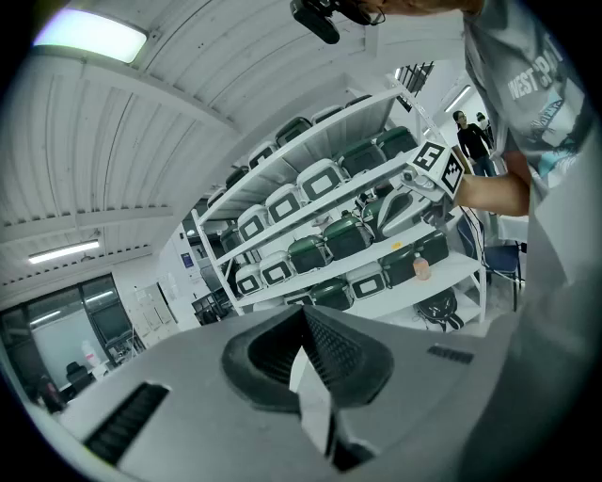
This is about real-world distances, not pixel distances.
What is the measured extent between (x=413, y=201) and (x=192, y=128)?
207.2 centimetres

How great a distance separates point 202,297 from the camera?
3463mm

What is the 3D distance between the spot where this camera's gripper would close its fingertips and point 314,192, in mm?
865

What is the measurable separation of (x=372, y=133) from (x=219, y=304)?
4.992 metres

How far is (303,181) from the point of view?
2.962 ft

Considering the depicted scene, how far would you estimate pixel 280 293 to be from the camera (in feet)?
3.324

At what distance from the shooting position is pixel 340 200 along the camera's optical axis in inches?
48.12

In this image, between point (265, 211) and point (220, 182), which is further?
point (220, 182)

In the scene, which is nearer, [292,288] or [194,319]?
[292,288]

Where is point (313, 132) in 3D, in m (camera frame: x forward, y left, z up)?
(0.752, -0.076, 0.659)

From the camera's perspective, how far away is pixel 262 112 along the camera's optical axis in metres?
1.240

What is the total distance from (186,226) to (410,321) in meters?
6.420

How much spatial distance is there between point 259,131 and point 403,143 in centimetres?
153.0

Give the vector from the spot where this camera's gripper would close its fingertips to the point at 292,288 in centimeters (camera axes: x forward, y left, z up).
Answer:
(86.8, 7.4, -30.0)

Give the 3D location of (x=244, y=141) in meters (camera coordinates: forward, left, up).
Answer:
(1.497, 0.714, 1.218)

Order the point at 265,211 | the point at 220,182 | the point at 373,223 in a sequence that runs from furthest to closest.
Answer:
the point at 220,182 → the point at 265,211 → the point at 373,223

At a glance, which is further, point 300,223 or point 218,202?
point 300,223

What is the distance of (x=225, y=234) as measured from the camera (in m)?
1.272

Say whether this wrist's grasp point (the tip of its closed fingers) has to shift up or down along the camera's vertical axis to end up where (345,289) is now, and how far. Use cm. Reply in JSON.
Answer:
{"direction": "down", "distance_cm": 32.5}

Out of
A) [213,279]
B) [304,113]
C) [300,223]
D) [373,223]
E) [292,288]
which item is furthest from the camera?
[213,279]

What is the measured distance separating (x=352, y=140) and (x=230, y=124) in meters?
1.325

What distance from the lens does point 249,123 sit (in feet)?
4.345

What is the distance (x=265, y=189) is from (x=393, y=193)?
124.8 centimetres

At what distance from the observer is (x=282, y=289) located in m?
1.013

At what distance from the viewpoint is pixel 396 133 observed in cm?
74.1

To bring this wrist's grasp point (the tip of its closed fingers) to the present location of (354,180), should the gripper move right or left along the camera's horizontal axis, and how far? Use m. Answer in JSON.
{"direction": "right", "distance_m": 0.282}

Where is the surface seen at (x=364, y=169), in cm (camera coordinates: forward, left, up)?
(81.1, -40.3, 44.3)
